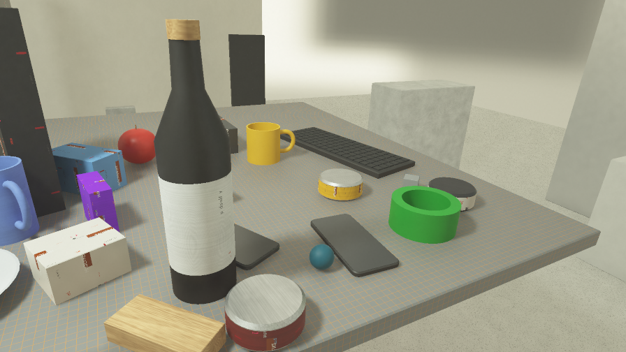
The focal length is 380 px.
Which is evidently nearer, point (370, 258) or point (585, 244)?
point (370, 258)

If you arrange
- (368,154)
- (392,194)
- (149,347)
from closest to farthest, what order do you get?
1. (149,347)
2. (392,194)
3. (368,154)

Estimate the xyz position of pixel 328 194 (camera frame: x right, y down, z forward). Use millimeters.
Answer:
(28, 34, 690)

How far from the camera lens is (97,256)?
44.1 centimetres

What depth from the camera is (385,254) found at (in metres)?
0.52

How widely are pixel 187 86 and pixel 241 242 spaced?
25.5cm

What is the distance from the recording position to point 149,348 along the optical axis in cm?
35.5

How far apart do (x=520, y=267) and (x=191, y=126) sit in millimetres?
481

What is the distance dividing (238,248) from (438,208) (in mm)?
335

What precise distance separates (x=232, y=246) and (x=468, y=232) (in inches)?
15.01

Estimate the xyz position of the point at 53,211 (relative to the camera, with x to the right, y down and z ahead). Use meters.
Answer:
(-0.421, 0.058, 0.610)

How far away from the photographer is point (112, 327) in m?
0.37

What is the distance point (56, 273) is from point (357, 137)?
2.675 ft

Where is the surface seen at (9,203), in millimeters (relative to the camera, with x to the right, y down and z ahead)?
(-412, 37, 511)

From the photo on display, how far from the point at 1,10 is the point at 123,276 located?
1.262 feet

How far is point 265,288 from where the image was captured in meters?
0.41

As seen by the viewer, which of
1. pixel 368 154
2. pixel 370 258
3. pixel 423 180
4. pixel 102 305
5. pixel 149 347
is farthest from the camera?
pixel 368 154

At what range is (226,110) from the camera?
4.352 feet

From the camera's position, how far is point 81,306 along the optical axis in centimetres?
42.1

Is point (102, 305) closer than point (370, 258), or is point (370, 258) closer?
point (102, 305)

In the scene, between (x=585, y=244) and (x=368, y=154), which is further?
(x=368, y=154)

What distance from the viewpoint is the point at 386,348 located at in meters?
1.33

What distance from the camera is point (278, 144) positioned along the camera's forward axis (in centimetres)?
85.3
